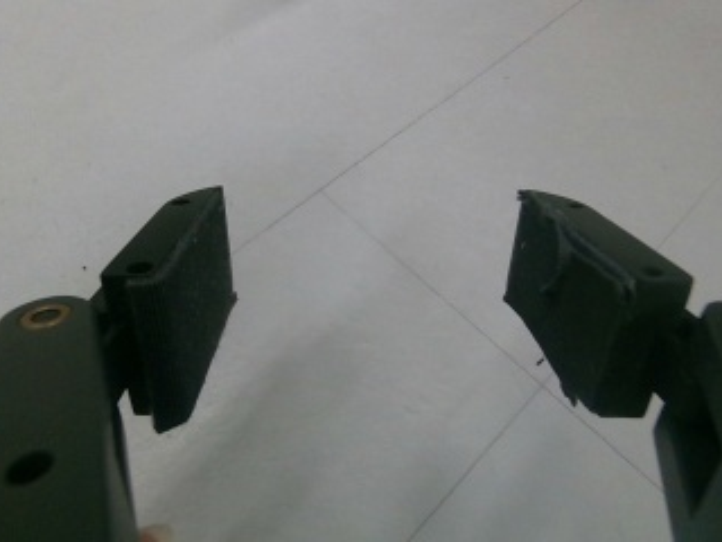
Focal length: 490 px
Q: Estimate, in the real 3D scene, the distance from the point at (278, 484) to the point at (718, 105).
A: 0.214 metres
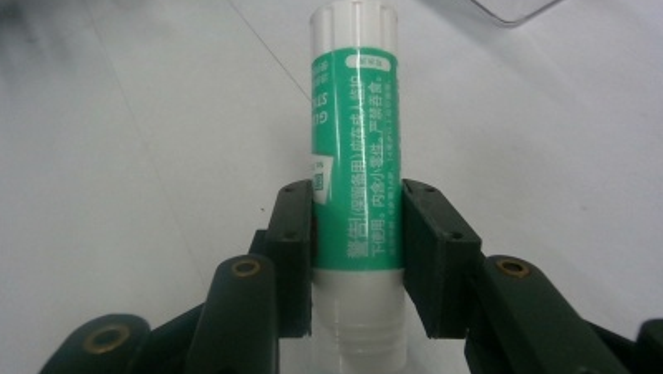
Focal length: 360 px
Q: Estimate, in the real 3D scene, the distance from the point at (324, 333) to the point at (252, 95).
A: 0.154 metres
